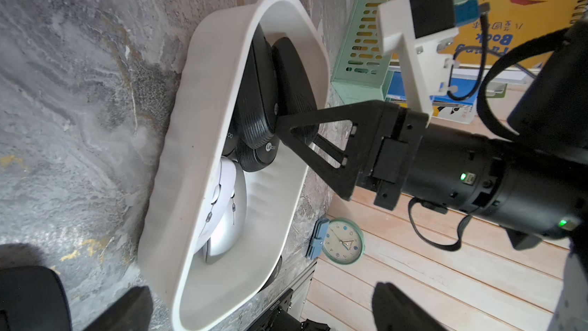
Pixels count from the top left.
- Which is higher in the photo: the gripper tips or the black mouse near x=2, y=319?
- the gripper tips
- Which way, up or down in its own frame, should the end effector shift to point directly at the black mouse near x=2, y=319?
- down
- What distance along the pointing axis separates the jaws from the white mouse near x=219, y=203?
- 9.0 cm
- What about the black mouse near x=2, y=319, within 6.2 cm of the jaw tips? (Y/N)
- N
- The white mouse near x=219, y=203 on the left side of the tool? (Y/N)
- Y
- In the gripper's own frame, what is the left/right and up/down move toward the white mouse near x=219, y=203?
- 3.3 cm to the left, then 2.6 cm down
